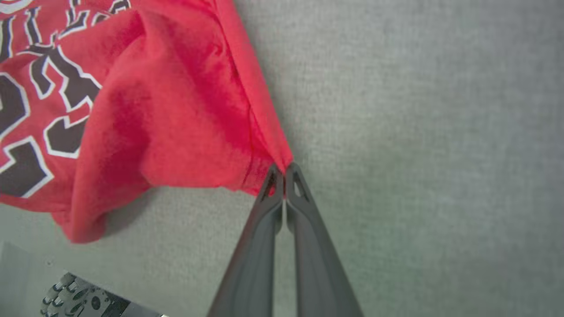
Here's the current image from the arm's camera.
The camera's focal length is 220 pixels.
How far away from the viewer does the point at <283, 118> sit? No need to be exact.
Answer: About 0.12 m from the camera.
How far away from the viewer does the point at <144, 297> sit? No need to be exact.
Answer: About 0.15 m from the camera.
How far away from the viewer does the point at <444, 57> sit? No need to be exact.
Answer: About 0.10 m from the camera.
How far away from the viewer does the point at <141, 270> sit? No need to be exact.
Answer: About 0.15 m from the camera.
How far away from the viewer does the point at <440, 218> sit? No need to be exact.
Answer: About 0.10 m from the camera.
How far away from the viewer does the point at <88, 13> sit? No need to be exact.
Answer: About 0.14 m from the camera.
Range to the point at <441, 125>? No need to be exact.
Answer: About 0.10 m from the camera.
